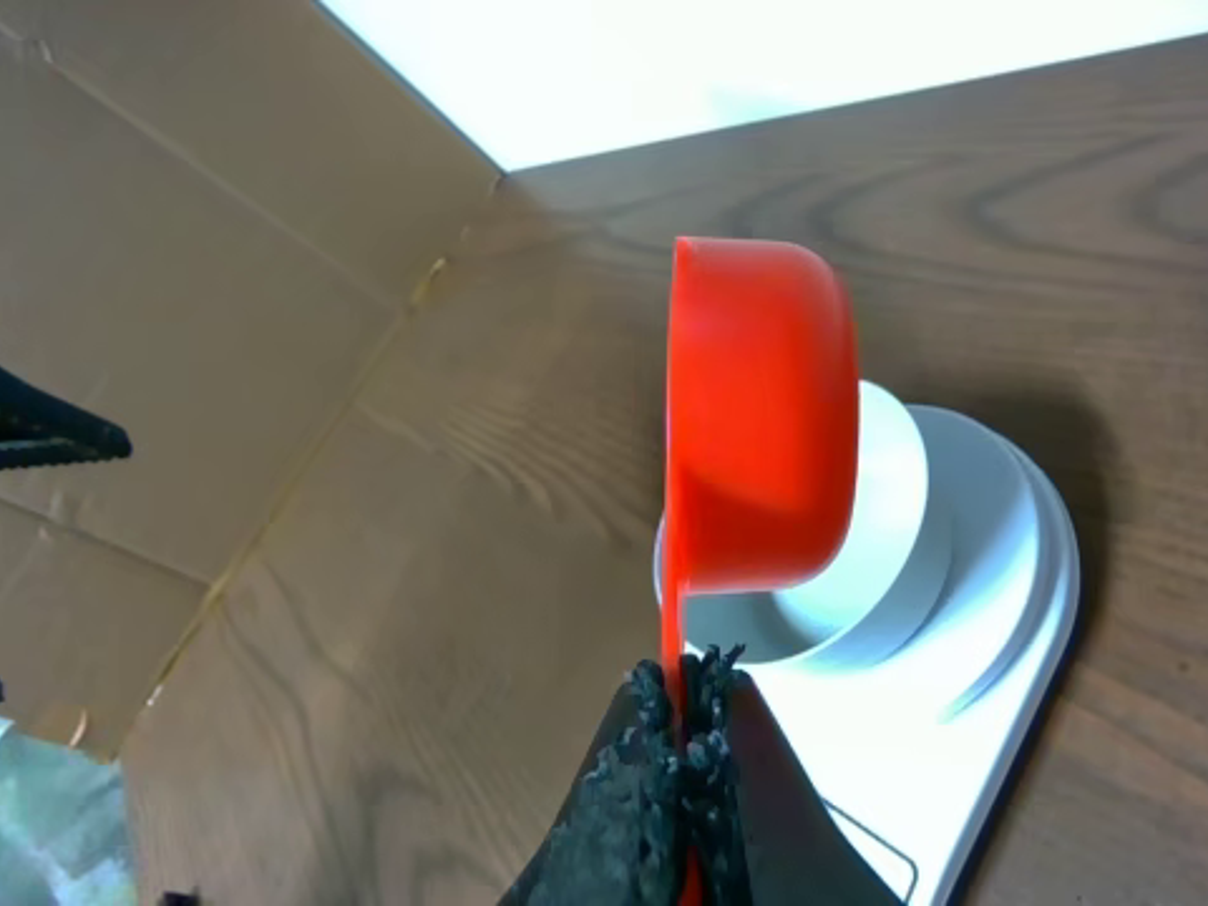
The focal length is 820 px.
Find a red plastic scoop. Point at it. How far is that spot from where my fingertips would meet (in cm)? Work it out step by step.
Where the fingertips would meet: pixel (661, 748), depth ≈ 9.5 cm
Red plastic scoop: pixel (758, 330), depth ≈ 10.3 cm
Ahead = object depth − fingertip depth = 10.3 − 9.5 = 0.8 cm
Right of the fingertips ≈ 1.2 cm
Down from the fingertips ≈ -5.0 cm
Total distance = √(ahead² + right² + down²) = √(0.8² + 1.2² + (-5.0)²) = 5.2 cm
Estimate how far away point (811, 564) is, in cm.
10.6
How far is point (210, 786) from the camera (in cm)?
70.1
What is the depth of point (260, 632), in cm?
79.9
